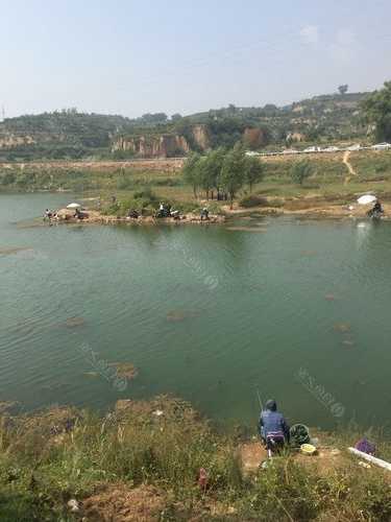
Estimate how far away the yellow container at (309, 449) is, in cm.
1160.9
